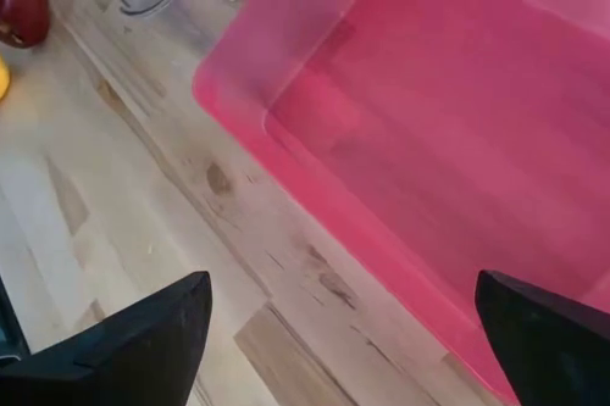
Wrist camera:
The axial distance from the jaws to the pink basket seen at (471, 127) is 150 mm.
Compared with the jaws, the pink basket seen at (471, 127) is off to the right.
To be aimed dead at the pink basket seen at (471, 127), I should move in my camera view up.
